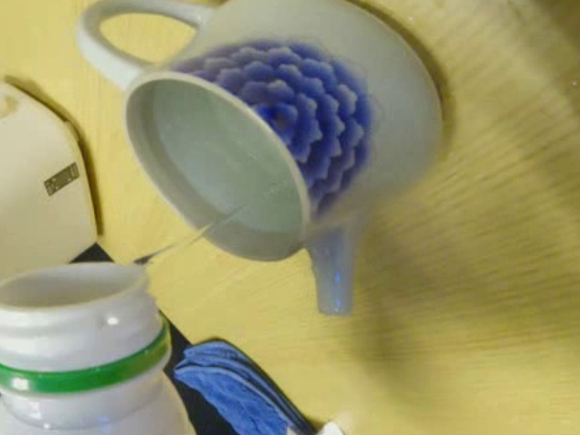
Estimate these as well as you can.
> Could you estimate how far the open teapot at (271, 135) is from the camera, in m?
0.090 m.
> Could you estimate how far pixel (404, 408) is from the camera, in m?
0.266 m.
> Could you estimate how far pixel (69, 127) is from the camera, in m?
0.286 m.
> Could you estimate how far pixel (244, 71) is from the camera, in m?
0.093 m.
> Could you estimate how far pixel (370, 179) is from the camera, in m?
0.111 m.
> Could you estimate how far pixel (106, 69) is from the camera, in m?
0.110 m.
